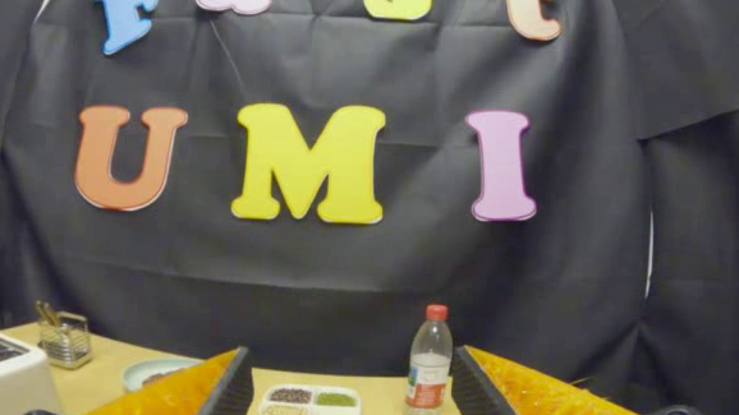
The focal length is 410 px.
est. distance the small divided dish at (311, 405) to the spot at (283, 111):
76.1 cm
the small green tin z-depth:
not in view
